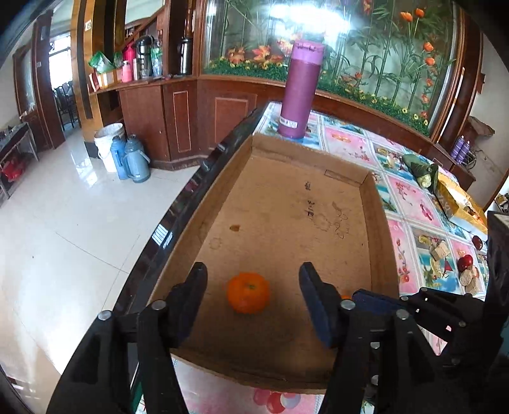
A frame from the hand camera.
> Grasp planning: width of the orange located at (248, 289)? I need it in centimetres.
3.3 cm.
> The orange located at (248, 289) or the purple flask located at (306, 59): which one is nearer the camera?
The orange.
> What depth would a depth sensor at the camera report for the cardboard tray located at (285, 204)? I need it in centimetres.
24.6 cm.
